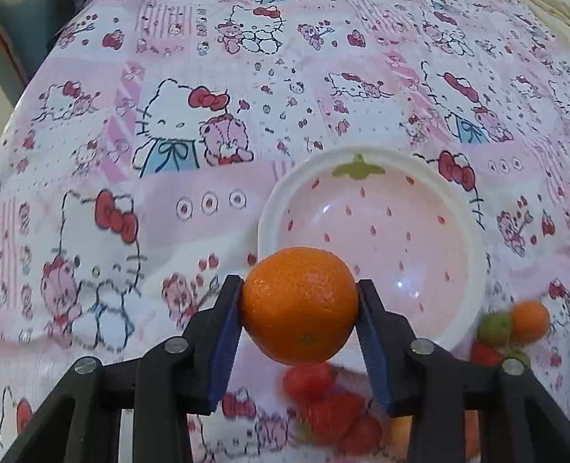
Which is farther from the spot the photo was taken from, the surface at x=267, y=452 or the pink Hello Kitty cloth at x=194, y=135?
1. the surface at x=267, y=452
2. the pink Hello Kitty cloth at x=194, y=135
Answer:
2
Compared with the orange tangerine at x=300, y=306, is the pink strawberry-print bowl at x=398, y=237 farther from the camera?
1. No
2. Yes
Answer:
2
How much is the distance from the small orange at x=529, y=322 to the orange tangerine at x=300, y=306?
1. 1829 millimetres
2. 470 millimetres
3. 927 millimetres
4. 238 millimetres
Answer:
4
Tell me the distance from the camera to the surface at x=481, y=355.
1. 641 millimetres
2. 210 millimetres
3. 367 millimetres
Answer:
2
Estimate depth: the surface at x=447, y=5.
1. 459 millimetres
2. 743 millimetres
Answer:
1
